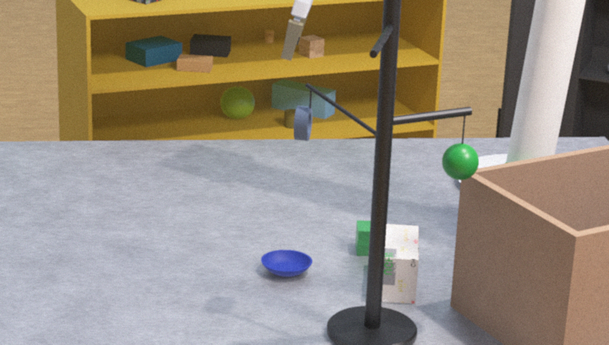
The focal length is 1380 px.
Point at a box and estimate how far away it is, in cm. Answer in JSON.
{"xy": [401, 264], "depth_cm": 207.9}
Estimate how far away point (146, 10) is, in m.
3.001
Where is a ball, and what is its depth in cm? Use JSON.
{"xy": [460, 162], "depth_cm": 192.7}
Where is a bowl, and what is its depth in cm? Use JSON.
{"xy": [286, 262], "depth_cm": 221.3}
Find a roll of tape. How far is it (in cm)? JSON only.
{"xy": [302, 123], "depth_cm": 195.8}
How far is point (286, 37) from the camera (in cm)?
237.5
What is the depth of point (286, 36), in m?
2.374
